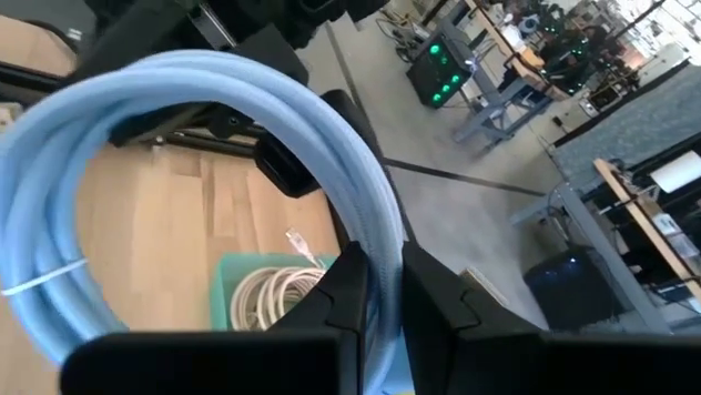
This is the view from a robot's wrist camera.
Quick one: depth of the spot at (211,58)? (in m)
0.099 m
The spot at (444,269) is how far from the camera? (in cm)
8.6 cm
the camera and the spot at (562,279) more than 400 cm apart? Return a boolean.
false
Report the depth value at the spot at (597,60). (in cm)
357.1 cm
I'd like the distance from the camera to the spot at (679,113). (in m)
3.450 m
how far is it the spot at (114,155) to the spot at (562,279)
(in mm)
2750 mm
